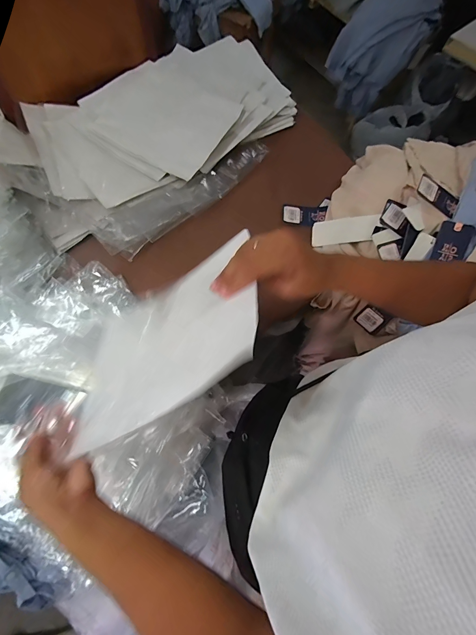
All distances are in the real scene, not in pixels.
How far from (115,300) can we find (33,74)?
0.51 metres

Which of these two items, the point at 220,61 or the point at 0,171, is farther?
the point at 220,61

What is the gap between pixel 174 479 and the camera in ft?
1.48

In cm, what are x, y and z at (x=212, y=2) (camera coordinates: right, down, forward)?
(-11.9, -147.0, 137.9)

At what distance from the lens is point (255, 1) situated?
1407mm

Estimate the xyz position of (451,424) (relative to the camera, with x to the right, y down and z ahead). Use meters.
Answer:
(0.125, 0.063, 0.179)

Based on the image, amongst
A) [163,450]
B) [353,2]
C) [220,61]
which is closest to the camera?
[163,450]

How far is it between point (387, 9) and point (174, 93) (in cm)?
130.1

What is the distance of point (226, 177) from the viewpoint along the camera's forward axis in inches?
24.28

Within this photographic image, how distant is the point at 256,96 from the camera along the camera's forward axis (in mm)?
647

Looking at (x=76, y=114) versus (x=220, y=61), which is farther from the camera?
(x=220, y=61)

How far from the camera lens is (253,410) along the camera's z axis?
1.319 ft

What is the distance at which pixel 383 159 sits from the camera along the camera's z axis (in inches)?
23.31

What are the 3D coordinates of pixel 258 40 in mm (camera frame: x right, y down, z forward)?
(105, -1432, 1532)

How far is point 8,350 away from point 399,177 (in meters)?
0.71

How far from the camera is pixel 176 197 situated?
0.58 meters

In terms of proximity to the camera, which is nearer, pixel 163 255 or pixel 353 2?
pixel 163 255

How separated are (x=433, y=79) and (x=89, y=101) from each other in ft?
5.40

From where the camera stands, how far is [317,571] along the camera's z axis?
189 millimetres

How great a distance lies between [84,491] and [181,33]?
2060 mm

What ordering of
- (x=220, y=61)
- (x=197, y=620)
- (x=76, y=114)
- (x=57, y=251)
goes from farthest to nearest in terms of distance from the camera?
(x=220, y=61)
(x=76, y=114)
(x=57, y=251)
(x=197, y=620)

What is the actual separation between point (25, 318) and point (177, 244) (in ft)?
1.00

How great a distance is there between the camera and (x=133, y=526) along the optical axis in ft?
1.04
